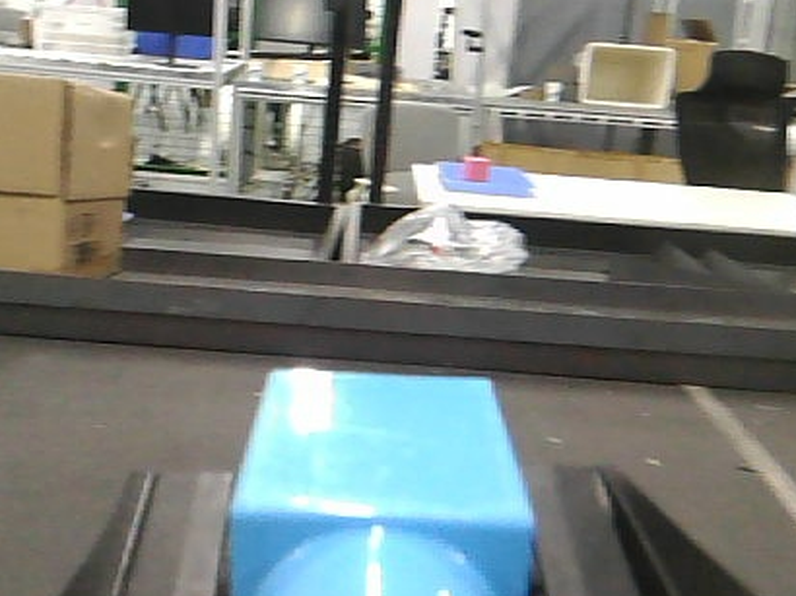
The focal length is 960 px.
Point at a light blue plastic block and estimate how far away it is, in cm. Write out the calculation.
Position in the image: (375, 459)
Edges: (229, 572), (532, 575)
Size in the image = √((532 − 229)² + (575 − 572)²) = 303 px
Real size ≈ 2.9 cm
Depth = focal length × real size / size in the image = 960 × 2.9 / 303 = 9.2 cm
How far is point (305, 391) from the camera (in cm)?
11.2
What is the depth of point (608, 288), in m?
1.258
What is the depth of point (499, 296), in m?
1.273
